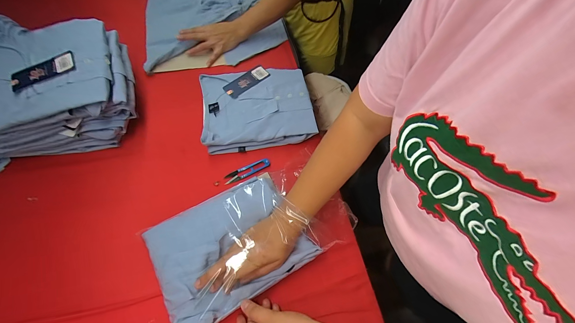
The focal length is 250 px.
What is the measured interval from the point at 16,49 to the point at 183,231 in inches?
20.00

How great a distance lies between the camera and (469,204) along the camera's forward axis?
0.749ft

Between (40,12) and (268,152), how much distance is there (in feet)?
3.909

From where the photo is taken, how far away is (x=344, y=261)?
463 mm

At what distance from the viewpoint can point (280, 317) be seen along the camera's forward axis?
35.3 cm

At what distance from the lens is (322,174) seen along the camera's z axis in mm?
422

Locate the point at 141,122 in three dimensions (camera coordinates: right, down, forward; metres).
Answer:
(-0.332, -0.088, 0.567)

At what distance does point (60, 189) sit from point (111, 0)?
757 mm

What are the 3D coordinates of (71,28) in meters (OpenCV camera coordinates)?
(-0.429, -0.264, 0.495)

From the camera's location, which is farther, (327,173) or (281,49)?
(281,49)

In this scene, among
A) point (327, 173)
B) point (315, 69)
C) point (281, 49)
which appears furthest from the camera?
point (315, 69)

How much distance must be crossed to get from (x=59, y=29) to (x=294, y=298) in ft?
2.271

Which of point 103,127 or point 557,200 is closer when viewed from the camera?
point 557,200

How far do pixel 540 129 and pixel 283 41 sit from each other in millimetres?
699

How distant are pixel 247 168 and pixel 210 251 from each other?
19.1 cm

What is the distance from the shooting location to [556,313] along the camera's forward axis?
16.9 centimetres

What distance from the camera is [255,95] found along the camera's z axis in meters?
0.602

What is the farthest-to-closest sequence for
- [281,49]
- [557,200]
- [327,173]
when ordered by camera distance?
[281,49]
[327,173]
[557,200]

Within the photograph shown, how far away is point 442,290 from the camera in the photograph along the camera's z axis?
29.5cm

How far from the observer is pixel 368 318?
0.431 m

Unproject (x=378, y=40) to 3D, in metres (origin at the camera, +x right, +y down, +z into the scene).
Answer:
(0.618, -0.825, 1.691)

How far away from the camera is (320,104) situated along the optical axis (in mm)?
872

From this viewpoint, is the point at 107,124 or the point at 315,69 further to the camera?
the point at 315,69
